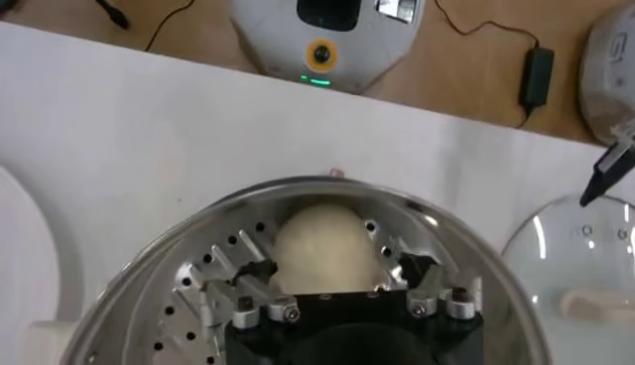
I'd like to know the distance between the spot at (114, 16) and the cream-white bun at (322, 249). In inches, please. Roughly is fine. Approx. 47 inches.
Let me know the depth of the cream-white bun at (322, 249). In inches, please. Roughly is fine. Approx. 8 inches.
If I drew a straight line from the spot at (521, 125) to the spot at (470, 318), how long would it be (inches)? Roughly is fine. Approx. 54 inches.
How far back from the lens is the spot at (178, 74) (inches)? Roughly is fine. Approx. 15 inches.
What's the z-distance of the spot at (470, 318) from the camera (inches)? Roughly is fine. Approx. 6 inches.
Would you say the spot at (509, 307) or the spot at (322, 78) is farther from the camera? The spot at (322, 78).
